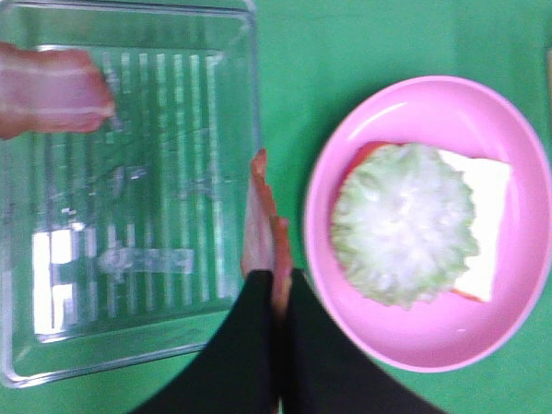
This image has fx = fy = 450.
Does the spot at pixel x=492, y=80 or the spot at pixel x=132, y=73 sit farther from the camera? The spot at pixel x=492, y=80
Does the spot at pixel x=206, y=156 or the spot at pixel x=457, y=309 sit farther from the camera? The spot at pixel x=457, y=309
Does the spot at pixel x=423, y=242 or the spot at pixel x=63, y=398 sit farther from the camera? The spot at pixel x=423, y=242
